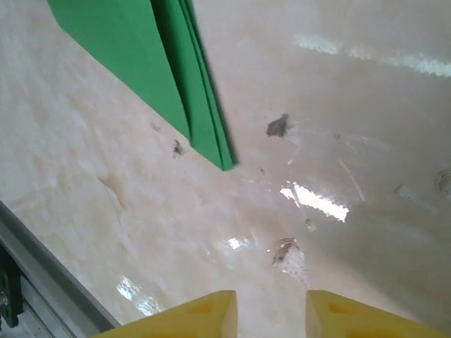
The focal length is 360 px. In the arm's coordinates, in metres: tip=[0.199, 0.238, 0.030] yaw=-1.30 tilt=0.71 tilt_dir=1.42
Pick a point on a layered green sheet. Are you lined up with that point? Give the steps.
Layered green sheet: at (121, 2)
Where the gripper would land if it went straight down: (318, 273)
Gap right in the image ≈ -0.093 m
Gap up in the image ≈ 0.094 m
Image right, in the arm's axes = (cos(yaw), sin(yaw)) = (cos(-1.30), sin(-1.30)) = (0.267, -0.964)
Image up, in the arm's axes = (-sin(yaw), cos(yaw)) = (0.964, 0.267)
Move = gap right × image right + gap up × image up = -0.093 × (0.267, -0.964) + 0.094 × (0.964, 0.267) = (0.066, 0.115) m
Target = tip + move = (0.199, 0.238) + (0.066, 0.115) = (0.265, 0.353) m
Length of the move = √(0.066² + 0.115²) = 0.133 m
Lined up (within 0.02 m)? 0.133 ≥ 0.02, so no
